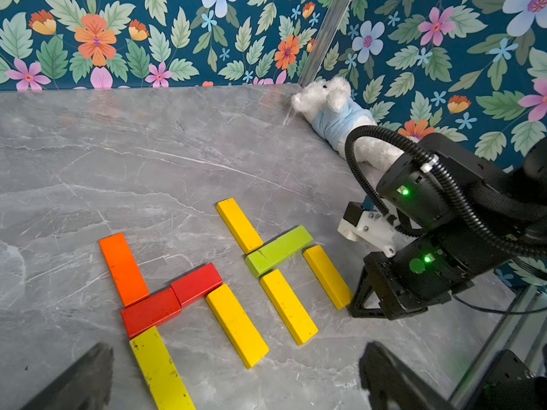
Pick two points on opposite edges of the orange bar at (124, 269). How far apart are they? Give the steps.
Actual size ≈ 8.7 cm
Endpoints: (111, 236), (137, 301)
Size in the image = √((137 - 111)² + (301 - 236)²) = 70 px
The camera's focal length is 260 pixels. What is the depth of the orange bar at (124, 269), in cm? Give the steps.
Depth = focal length × actual size / size in the image = 260 × 8.7 / 70 = 32.3 cm
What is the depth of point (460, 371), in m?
0.37
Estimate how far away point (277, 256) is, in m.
0.38
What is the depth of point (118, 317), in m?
0.29
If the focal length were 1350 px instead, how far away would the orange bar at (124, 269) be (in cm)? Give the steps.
Depth = focal length × actual size / size in the image = 1350 × 8.7 / 70 = 167.8 cm
